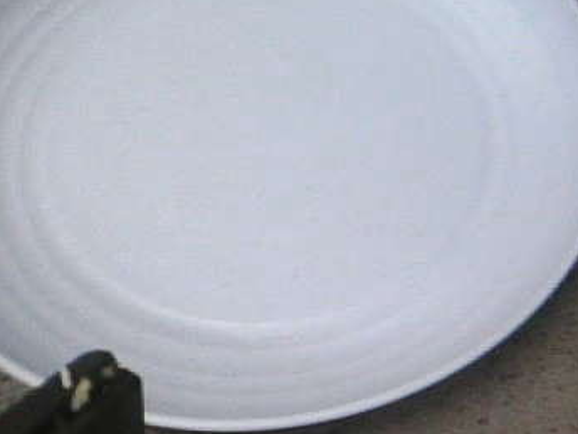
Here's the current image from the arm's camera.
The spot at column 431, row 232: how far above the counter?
around 0.0 centimetres

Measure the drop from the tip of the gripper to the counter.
around 11.6 centimetres

